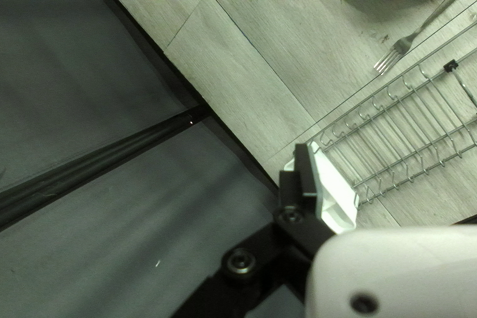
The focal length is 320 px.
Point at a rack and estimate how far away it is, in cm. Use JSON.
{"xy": [396, 137], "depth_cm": 55.0}
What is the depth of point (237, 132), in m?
0.663
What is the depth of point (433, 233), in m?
0.079
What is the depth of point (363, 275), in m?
0.071
